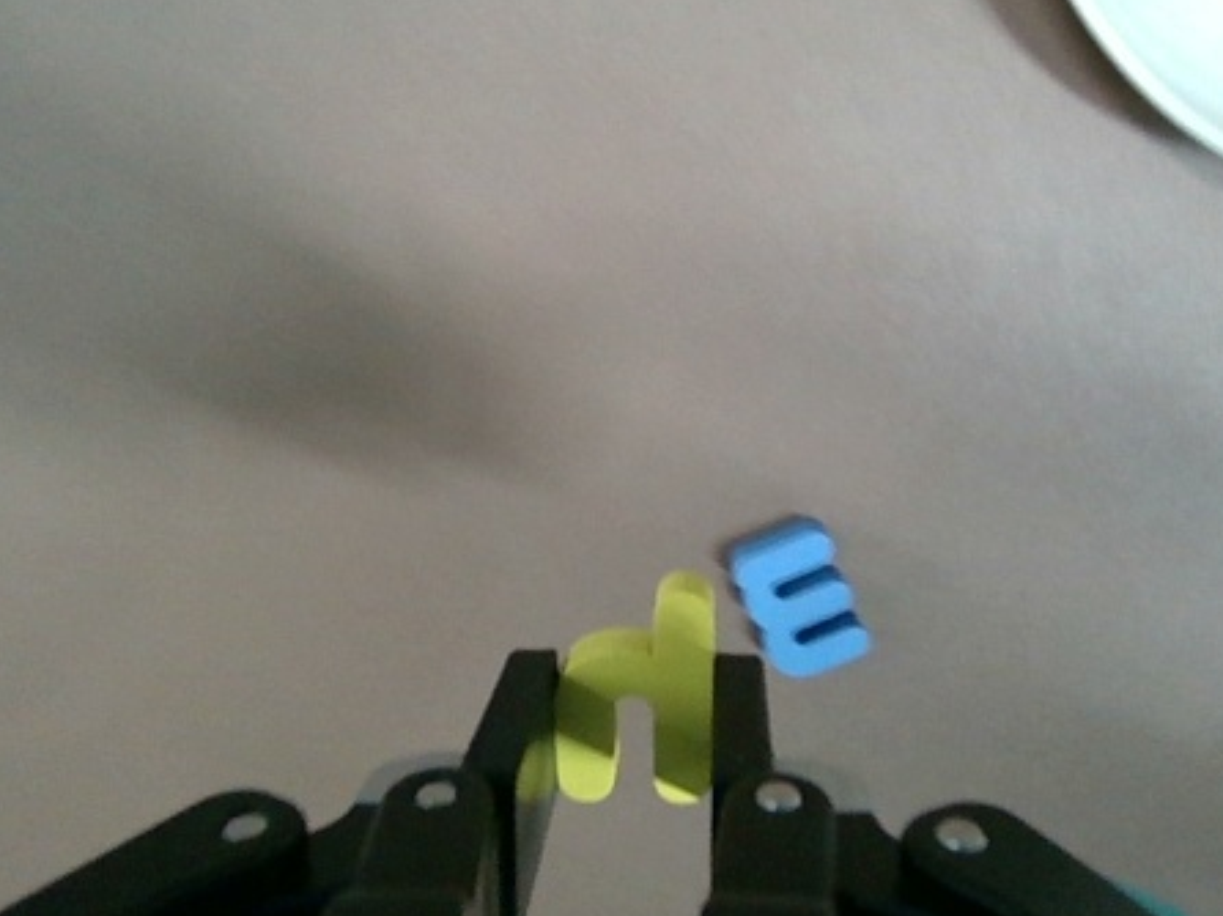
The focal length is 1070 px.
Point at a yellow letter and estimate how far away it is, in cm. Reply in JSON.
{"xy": [664, 665], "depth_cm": 14.6}
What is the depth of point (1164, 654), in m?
0.275
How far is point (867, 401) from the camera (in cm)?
24.6
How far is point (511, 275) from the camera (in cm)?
22.9
